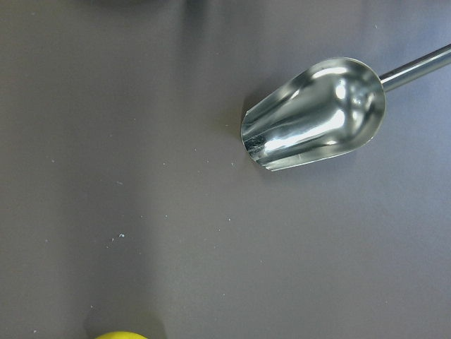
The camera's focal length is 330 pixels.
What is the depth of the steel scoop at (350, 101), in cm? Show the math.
Actual size: about 9.3 cm
Endpoints: (330, 58), (368, 140)
Size in pixels = sqrt((368 - 330)^2 + (140 - 58)^2) = 90 px
Distance from the camera = focal length * actual size / size in pixels = 330 * 9.3 / 90 = 34.1 cm
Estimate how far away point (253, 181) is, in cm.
36.9
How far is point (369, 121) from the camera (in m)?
0.337
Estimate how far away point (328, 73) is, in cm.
33.3
